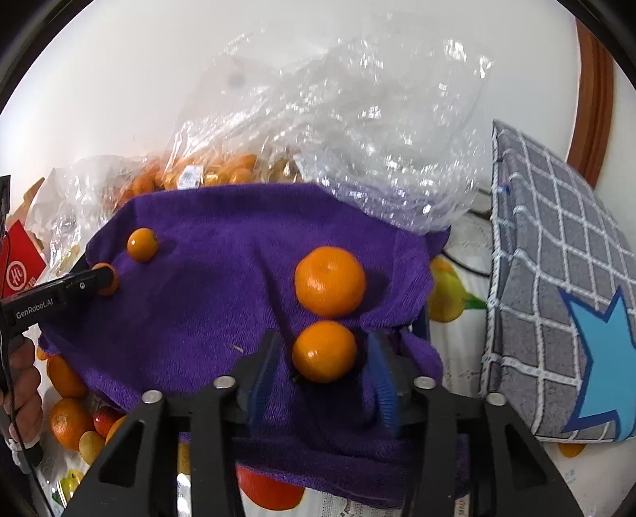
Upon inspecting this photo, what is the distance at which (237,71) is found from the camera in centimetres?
25.1

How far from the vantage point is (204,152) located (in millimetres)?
312

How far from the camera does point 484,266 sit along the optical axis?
0.178 metres

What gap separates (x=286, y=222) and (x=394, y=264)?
0.361 feet

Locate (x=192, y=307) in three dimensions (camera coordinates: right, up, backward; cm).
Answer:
(-9.3, -3.6, -16.6)

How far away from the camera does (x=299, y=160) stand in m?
0.251

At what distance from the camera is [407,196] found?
182 mm

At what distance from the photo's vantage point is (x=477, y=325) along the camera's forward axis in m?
0.143

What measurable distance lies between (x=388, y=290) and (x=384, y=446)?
0.327ft

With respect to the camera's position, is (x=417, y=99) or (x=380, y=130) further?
(x=380, y=130)

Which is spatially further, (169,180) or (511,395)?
(169,180)

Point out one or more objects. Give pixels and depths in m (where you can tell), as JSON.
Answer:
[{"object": "larger mandarin", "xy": [330, 281], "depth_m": 0.135}, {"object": "small mandarin", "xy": [324, 351], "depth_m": 0.111}, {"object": "red fruit", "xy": [271, 492]}, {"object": "crumpled clear bag", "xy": [360, 130]}, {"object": "blue star", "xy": [612, 367]}]

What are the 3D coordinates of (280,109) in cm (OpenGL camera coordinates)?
(-4.9, 19.4, -27.9)

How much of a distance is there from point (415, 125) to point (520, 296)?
0.162 meters

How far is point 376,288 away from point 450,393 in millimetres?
102

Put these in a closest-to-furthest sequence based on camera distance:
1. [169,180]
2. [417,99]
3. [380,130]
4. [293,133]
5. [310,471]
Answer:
[310,471] → [417,99] → [380,130] → [293,133] → [169,180]

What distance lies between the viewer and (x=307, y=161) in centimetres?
24.2

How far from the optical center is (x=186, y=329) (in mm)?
152
